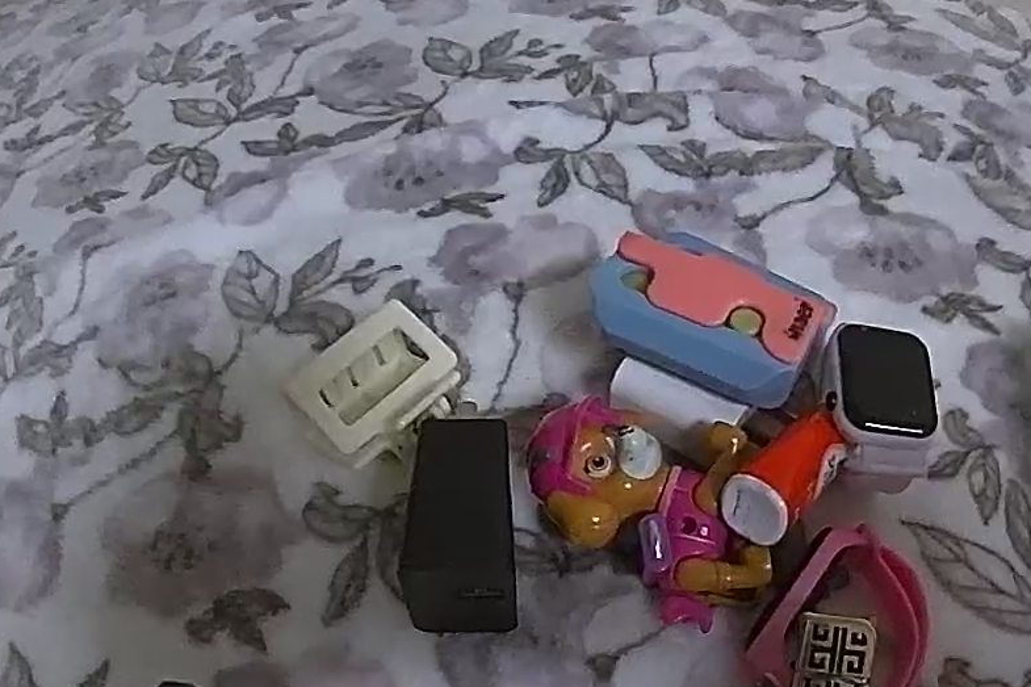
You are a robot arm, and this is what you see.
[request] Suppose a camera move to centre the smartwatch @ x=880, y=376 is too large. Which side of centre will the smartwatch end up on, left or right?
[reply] left
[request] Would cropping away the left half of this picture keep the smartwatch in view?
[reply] yes
